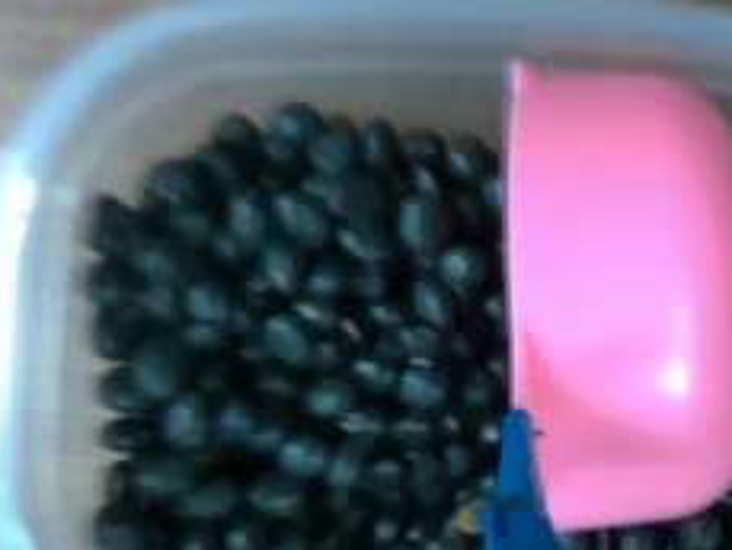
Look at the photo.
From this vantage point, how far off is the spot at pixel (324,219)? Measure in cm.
About 19.2 cm.
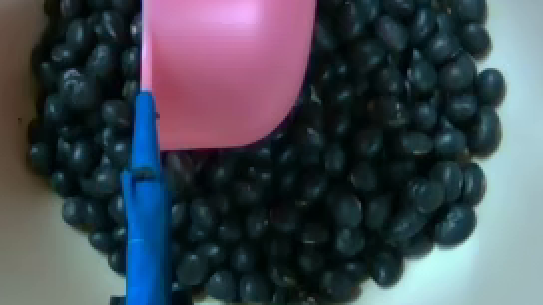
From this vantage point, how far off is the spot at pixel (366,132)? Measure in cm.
About 18.4 cm.
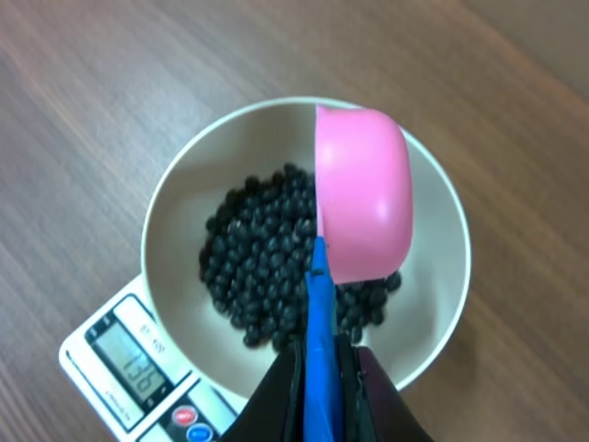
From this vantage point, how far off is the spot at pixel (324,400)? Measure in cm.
About 6.9 cm.
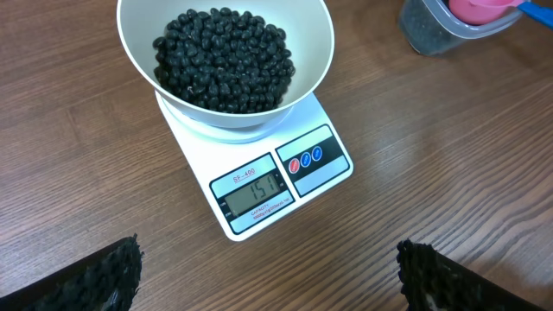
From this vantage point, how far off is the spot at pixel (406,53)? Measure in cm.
About 39.0 cm.
